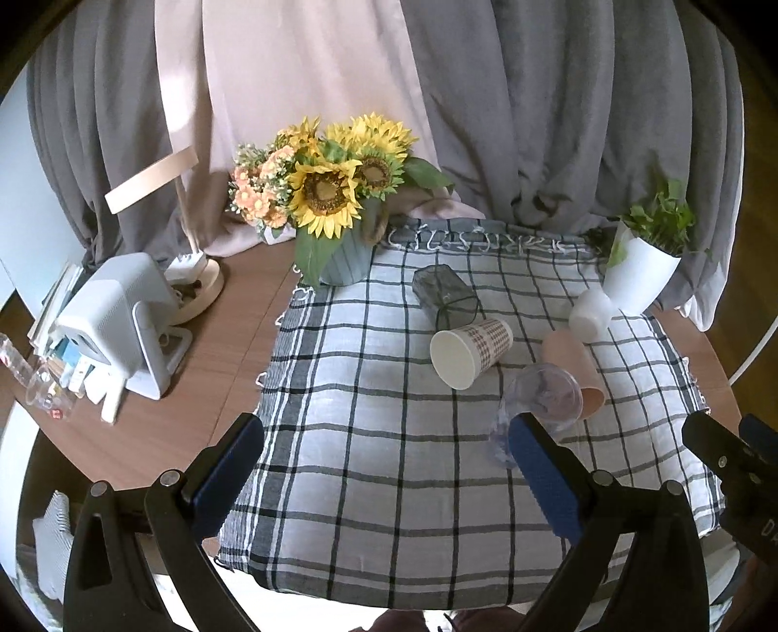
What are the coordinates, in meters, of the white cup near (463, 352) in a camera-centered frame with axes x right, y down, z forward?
(0.084, 0.023, 0.318)
